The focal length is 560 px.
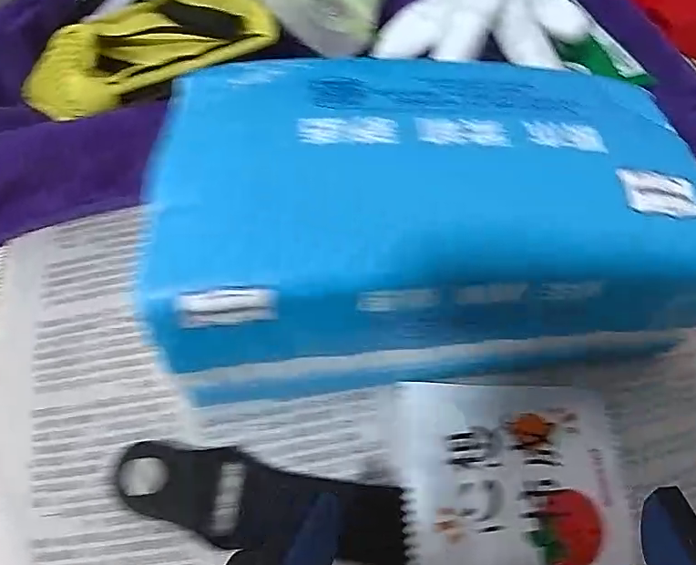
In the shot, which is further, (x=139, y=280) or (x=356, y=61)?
(x=356, y=61)

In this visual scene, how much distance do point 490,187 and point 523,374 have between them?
6.5cm

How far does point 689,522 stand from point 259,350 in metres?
0.10

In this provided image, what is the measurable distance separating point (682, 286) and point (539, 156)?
1.98 inches

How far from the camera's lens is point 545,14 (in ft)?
0.80

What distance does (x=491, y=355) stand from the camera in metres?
0.15

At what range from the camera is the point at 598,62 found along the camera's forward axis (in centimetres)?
25.9

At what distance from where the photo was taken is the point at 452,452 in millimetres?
146

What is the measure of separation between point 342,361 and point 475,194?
0.05 m

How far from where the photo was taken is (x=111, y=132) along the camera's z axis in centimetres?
17.6

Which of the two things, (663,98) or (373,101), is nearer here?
(373,101)

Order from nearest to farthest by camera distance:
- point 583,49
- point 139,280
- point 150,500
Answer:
point 139,280 → point 150,500 → point 583,49

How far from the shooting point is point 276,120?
5.39 inches

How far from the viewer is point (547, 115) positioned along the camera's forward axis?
0.14m

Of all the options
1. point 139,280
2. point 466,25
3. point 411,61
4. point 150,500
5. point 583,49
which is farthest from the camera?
point 583,49

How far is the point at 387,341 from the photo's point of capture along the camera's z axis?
0.13m

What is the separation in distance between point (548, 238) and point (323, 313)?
0.05 m

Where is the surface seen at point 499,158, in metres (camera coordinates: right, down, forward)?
(0.036, -0.031, 0.132)

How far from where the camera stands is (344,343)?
13.1cm

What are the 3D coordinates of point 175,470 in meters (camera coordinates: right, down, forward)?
(-0.049, 0.049, 0.142)

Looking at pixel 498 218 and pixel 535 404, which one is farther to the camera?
pixel 535 404

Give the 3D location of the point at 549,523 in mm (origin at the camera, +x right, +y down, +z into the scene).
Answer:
(52, 64, 131)

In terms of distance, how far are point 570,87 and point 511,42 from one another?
93 millimetres
